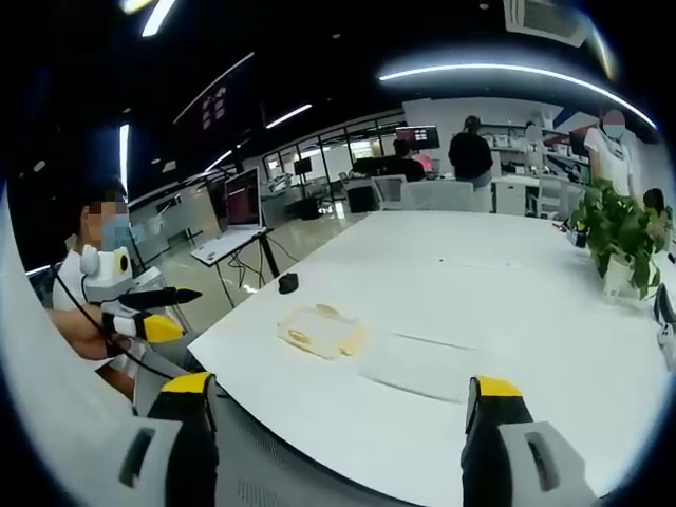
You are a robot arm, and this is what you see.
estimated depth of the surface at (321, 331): 0.45 meters.
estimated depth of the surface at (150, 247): 3.86 meters.
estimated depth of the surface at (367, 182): 4.09 meters.
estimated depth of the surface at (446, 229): 0.84 meters.
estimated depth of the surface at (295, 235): 3.89 meters.
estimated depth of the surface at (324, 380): 0.34 meters.
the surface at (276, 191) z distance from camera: 4.93 meters.
